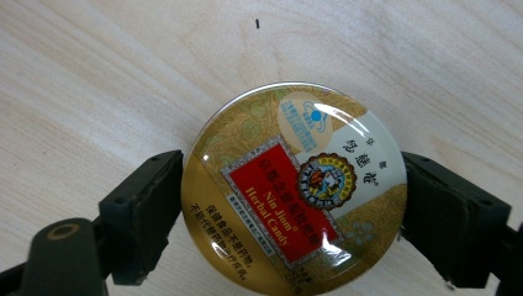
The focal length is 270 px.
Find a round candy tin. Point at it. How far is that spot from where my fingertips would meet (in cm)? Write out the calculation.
Where the fingertips would meet: at (282, 163), depth ≈ 11.2 cm
Round candy tin: at (295, 181), depth ≈ 7.9 cm
Forward = object depth − fingertip depth = 7.9 − 11.2 = -3.3 cm
Right of the fingertips ≈ 0.1 cm
Down from the fingertips ≈ 0.4 cm
Straight-line distance = √(forward² + right² + down²) = √((-3.3)² + 0.1² + 0.4²) = 3.3 cm
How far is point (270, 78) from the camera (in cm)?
9.8
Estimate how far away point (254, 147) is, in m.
0.069
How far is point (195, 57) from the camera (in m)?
0.097
